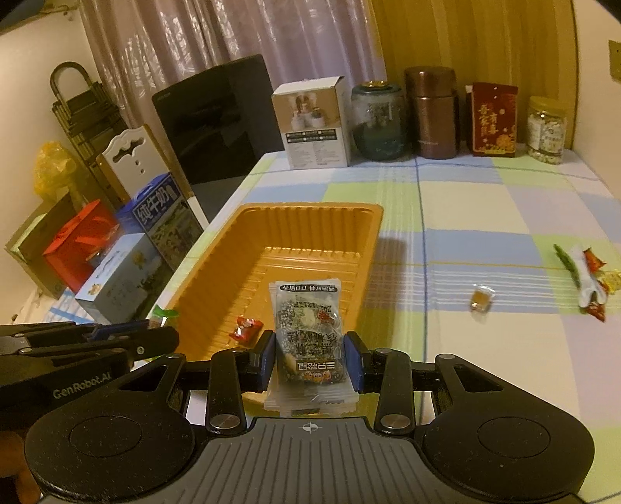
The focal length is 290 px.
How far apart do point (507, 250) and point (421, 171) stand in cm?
26.0

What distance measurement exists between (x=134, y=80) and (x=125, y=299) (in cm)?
168.8

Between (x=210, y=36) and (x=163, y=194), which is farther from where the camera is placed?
(x=210, y=36)

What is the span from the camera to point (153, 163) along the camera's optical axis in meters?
1.282

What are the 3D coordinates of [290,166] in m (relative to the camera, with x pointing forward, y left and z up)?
(0.630, 0.042, 0.229)

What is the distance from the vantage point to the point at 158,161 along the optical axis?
4.318ft

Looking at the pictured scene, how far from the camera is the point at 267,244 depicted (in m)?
0.443

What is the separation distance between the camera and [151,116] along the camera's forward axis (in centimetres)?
160.8

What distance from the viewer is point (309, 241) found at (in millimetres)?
417

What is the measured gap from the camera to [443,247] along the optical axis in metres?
0.372

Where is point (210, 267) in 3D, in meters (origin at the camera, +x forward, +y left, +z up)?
(0.358, 0.126, 0.000)

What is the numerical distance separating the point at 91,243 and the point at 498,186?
122.7cm

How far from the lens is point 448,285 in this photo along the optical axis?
1.064 ft

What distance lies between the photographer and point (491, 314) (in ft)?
0.909

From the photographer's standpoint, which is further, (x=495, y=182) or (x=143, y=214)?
(x=143, y=214)

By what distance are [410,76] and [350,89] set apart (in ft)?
0.467

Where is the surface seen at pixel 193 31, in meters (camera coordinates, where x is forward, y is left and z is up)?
(1.124, 0.647, 1.322)

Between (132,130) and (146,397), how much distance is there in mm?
1560

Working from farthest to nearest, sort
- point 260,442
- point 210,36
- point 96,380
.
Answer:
point 210,36
point 96,380
point 260,442

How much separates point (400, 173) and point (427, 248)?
0.229m

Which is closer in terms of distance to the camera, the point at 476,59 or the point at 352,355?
the point at 352,355

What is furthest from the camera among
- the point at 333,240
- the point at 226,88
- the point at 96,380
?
the point at 226,88

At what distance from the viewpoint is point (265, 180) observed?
2.055 feet
